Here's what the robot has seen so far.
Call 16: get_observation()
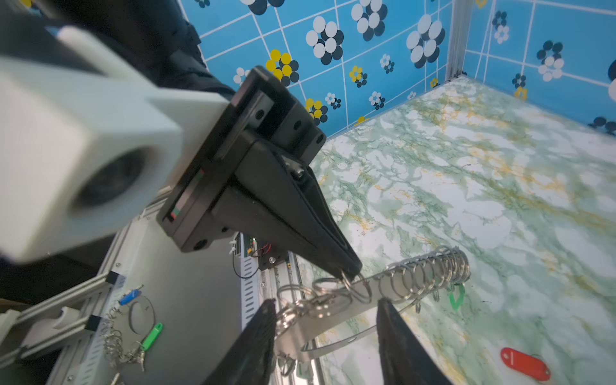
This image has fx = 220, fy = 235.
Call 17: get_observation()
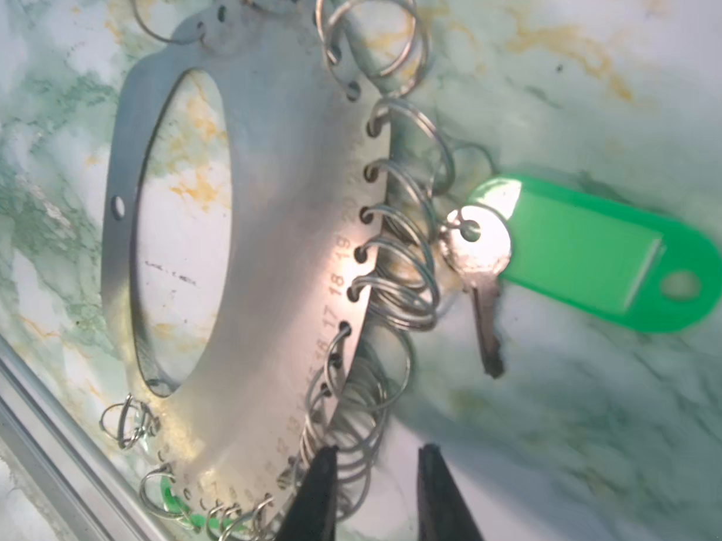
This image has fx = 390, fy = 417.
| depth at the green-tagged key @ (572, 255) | 3.2 inches. |
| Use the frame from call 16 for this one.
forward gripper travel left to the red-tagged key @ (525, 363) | 3.5 inches. |
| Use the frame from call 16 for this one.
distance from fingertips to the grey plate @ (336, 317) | 0.9 inches. |
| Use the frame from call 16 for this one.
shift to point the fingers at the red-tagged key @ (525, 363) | 10.3 inches to the right; 9.3 inches down. |
